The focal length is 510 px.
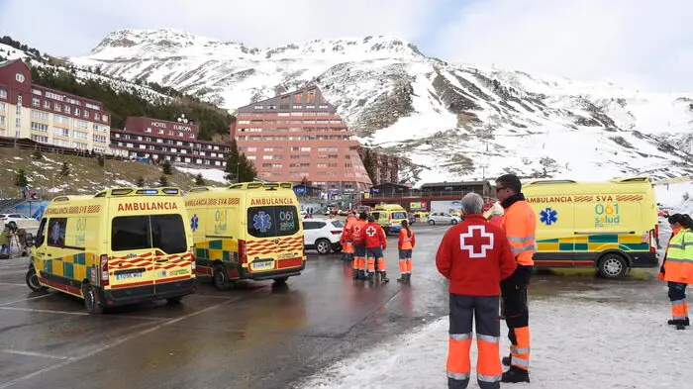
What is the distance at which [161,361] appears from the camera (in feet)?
22.1

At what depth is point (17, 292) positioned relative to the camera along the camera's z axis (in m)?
12.8

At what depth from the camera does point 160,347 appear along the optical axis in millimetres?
7430

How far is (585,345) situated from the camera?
659 centimetres

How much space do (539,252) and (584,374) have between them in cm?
901

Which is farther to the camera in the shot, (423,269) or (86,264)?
(423,269)

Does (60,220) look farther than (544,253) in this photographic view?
No

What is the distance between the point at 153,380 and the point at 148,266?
13.9 ft

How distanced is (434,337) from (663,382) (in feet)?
9.75

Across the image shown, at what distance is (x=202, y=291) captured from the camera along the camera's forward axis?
12.6m

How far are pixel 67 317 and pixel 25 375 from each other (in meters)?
3.69

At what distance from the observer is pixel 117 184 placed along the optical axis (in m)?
71.1

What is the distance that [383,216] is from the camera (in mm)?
35281

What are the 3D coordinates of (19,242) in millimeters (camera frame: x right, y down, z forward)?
(-16251, 2360, 25328)

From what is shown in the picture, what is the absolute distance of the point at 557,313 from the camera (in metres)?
8.88

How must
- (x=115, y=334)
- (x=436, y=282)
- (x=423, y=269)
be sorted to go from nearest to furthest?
(x=115, y=334) → (x=436, y=282) → (x=423, y=269)

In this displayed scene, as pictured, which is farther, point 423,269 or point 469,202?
point 423,269

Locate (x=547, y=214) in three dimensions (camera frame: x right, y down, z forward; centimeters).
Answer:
(550, 54, 1393)

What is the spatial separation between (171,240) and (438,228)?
36.9 metres

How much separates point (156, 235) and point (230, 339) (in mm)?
3298

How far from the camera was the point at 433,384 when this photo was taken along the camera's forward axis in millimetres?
5230

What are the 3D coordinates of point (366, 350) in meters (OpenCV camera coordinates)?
(0.28, 2.14, 6.99)

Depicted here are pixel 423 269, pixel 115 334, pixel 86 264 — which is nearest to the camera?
pixel 115 334
